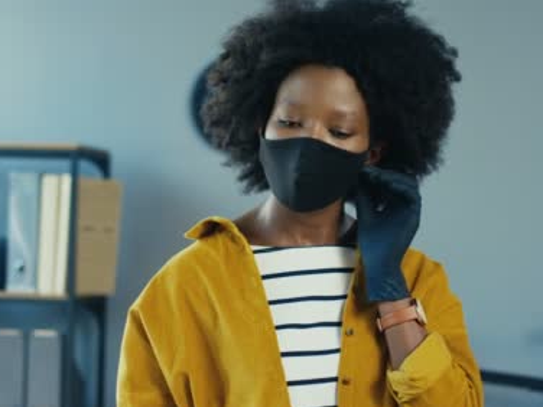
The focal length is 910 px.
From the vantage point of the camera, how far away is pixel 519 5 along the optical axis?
8.97 ft

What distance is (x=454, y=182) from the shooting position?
2.77 m

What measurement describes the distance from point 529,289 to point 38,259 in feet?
4.88

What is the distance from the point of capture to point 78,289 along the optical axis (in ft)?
8.93

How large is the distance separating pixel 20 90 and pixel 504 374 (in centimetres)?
180

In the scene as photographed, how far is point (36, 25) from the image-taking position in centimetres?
303

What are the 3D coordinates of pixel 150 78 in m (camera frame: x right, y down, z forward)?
(-0.39, -0.41, 2.96)

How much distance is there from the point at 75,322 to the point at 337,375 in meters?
2.08

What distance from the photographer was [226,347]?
3.36 feet

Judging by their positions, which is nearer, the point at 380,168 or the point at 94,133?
the point at 380,168

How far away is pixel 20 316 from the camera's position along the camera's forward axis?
3.05 m

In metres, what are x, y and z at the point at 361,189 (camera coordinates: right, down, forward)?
(0.11, -0.02, 1.11)

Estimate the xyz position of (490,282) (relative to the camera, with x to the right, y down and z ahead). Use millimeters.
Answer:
(674, 243, 2759)

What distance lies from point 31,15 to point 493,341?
1831 millimetres

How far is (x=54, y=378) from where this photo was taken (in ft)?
8.89

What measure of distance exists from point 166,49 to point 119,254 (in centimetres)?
69

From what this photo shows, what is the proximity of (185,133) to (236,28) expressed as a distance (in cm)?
174

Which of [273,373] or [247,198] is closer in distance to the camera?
[273,373]

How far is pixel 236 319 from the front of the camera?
1.03 m

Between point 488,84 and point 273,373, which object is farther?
point 488,84

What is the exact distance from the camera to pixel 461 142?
9.06 feet
